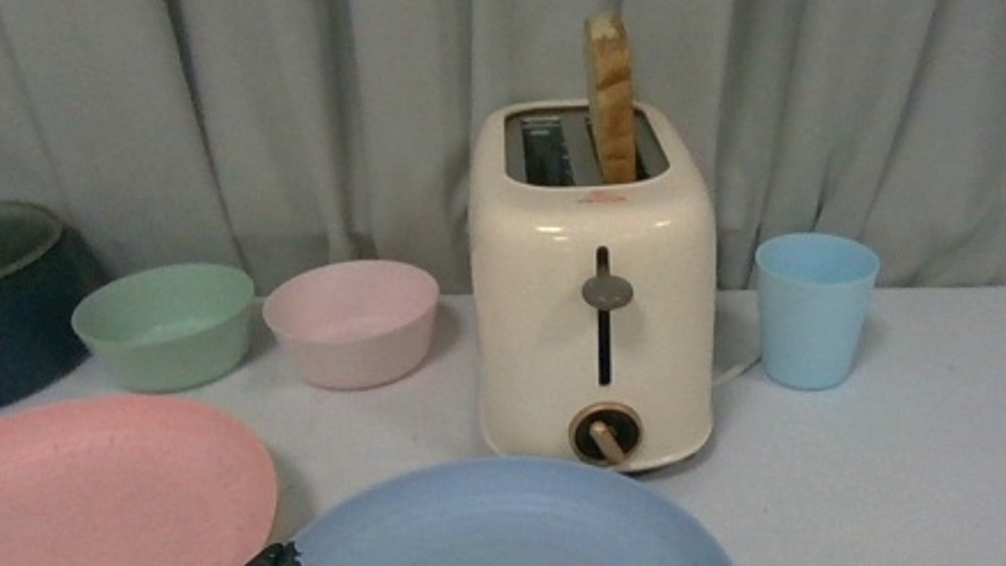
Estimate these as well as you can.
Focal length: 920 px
**If the cream toaster were nudged slightly leftward in the image, would it get farther sideways from the light blue cup? Format: JSON**
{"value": "yes"}

**In this photo, which edge of the light blue cup faces toward the cream toaster: right or left? Format: JSON**
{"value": "left"}

**If one sentence says the pink plate @ (14, 562) is not left of centre and another says the pink plate @ (14, 562) is not right of centre, which sentence is wrong, the second or the first? Format: JSON**
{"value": "the first"}

**Rotating the image by a half turn, which half holds the pink plate @ (14, 562), left or right? Format: JSON**
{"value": "right"}

